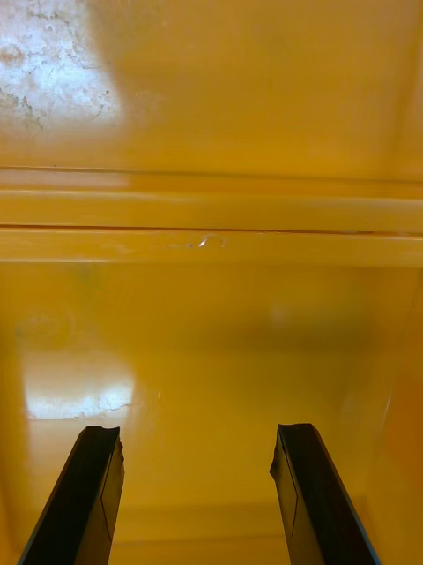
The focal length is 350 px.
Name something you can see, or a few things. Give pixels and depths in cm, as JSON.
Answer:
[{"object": "yellow bins", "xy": [212, 213], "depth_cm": 14.7}]

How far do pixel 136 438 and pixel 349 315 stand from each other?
7.07 inches

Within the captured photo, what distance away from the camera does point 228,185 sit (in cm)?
17.7

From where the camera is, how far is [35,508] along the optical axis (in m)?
0.275

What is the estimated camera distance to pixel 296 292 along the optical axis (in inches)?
9.06

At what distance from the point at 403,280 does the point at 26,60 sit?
0.856 ft

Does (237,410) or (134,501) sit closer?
(237,410)

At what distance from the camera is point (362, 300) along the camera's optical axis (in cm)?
23.6

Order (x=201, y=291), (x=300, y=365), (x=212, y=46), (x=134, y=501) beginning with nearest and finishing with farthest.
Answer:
(x=212, y=46), (x=201, y=291), (x=300, y=365), (x=134, y=501)

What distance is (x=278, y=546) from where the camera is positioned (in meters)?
0.305

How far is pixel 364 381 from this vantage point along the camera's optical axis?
0.847ft

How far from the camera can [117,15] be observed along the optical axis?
0.572 ft

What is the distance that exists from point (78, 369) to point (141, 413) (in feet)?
0.185

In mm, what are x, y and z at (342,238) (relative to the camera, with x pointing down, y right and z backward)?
(-16, 62, -154)

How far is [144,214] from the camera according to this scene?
0.145 m

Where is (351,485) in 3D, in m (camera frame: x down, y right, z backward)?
(0.181, 0.127, -0.293)

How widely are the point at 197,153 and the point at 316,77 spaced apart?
0.078 m

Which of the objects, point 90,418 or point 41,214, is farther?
point 90,418
